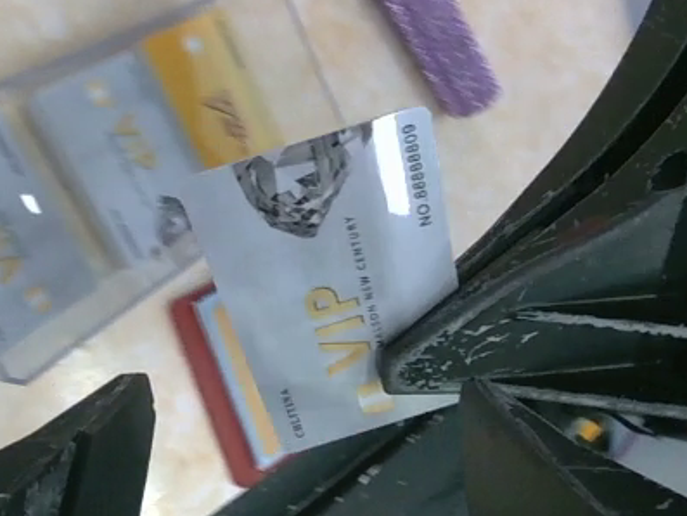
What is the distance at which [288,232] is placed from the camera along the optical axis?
16.2 cm

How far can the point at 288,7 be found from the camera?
0.430 meters

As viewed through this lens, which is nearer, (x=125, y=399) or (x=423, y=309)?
(x=125, y=399)

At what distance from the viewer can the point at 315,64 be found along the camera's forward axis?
0.441 m

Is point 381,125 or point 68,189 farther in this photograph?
point 68,189

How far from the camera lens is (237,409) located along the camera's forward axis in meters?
0.375

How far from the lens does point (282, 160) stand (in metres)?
0.153

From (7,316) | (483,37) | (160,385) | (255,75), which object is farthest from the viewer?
(483,37)

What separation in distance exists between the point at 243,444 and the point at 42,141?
177 mm

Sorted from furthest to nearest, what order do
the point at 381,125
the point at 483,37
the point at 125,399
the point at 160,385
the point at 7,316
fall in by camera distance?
the point at 483,37 > the point at 160,385 > the point at 7,316 > the point at 381,125 > the point at 125,399

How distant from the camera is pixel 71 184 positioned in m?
0.317

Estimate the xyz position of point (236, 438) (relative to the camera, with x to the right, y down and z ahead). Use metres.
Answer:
(-0.056, 0.093, 0.377)

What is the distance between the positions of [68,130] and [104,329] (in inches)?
3.55

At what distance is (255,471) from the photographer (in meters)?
0.382

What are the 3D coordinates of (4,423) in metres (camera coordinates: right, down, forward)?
(-0.143, 0.069, 0.302)

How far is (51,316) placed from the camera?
0.304 meters

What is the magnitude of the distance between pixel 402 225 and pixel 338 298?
2.3 centimetres

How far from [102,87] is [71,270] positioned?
0.276 ft

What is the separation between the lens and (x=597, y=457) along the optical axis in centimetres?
10.2

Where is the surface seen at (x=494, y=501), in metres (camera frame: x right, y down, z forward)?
(0.024, 0.039, 0.119)

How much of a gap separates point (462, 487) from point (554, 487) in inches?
16.95

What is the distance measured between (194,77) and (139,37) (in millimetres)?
36

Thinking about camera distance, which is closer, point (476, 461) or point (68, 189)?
point (476, 461)
